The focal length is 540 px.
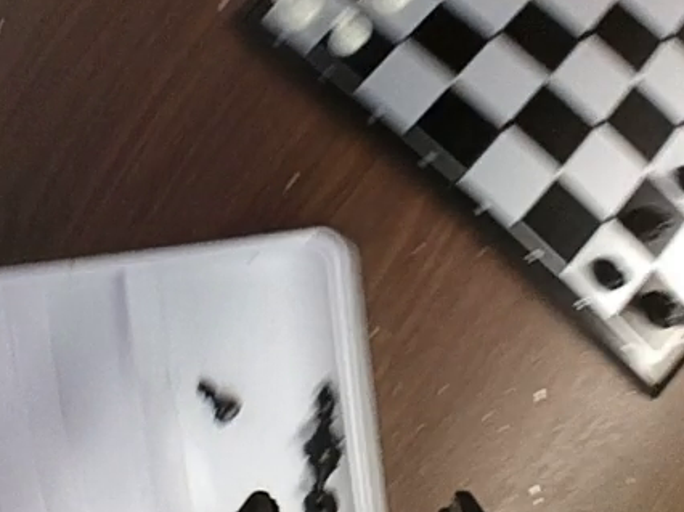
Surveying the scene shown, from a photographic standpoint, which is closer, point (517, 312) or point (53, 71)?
point (517, 312)

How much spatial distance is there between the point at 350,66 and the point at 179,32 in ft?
0.36

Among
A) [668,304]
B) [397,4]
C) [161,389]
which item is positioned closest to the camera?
[668,304]

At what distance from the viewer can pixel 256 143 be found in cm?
27.1

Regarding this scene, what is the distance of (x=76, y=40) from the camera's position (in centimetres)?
29.3

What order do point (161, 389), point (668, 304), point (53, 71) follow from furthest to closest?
1. point (53, 71)
2. point (161, 389)
3. point (668, 304)

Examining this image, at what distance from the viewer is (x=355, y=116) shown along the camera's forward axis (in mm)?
246

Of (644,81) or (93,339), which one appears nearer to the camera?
(644,81)

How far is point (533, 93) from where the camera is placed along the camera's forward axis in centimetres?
23.1

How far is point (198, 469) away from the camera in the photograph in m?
0.27

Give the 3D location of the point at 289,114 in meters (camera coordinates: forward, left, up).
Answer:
(0.268, 0.027, 0.072)

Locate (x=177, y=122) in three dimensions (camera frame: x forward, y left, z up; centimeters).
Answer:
(27.9, 9.0, 7.2)

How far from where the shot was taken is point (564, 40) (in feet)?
0.75

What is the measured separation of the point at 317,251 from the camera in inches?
10.25

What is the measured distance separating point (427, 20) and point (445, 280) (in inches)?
4.94

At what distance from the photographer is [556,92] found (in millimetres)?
229

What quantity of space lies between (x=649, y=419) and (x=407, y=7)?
0.24m

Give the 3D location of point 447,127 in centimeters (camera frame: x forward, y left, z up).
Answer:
(23.8, -4.8, 5.8)

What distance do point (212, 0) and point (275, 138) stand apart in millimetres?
94

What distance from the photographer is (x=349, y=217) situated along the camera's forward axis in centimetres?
26.2

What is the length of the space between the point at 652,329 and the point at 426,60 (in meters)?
0.17

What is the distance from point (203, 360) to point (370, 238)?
106mm

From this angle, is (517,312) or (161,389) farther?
(161,389)
